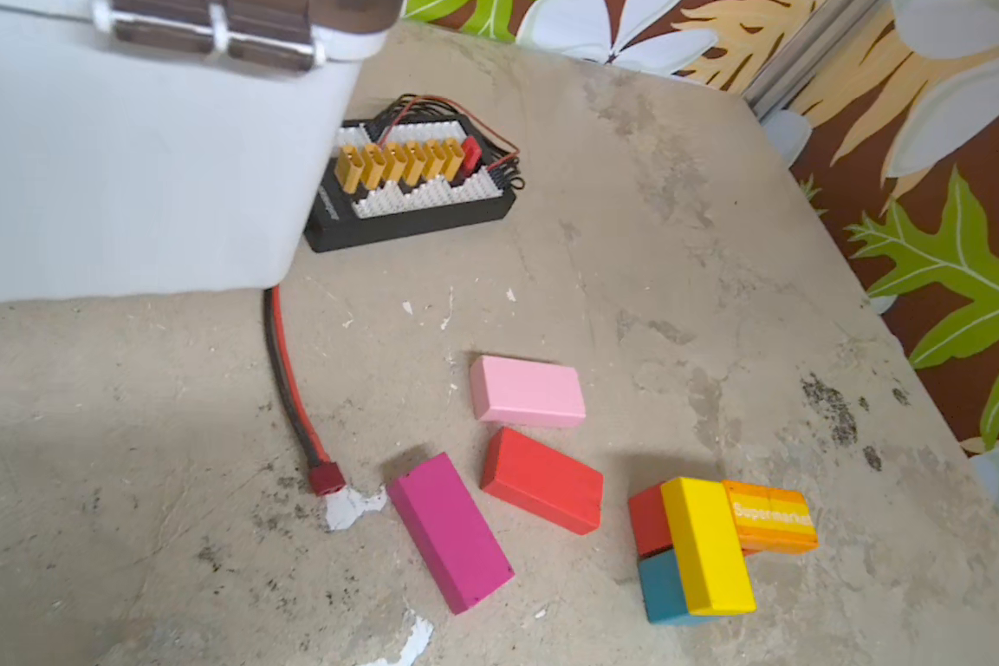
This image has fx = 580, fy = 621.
Does the magenta block at column 431, row 498 measure less than 7 cm from side to side? Answer yes or no.
yes

Does the red block at column 530, row 476 measure less than 8 cm from side to side? Answer yes or no.
yes

Measure the straight-line distance from the red block at column 530, row 476 to the magenta block at column 431, row 498.
The estimated distance from the magenta block at column 431, row 498 to the red block at column 530, row 476 is 5.4 cm.

Whats the length of the red block at column 530, row 476
The physical length of the red block at column 530, row 476 comes to roughly 6.3 cm.

which one closer to camera, the pink bar at column 518, row 393 or the magenta block at column 431, row 498?
Of the pink bar at column 518, row 393 and the magenta block at column 431, row 498, nearest the camera position is the magenta block.

Depth to the red block at column 530, row 476, please.
From where the picture was taken, the red block at column 530, row 476 is about 28.0 cm away.

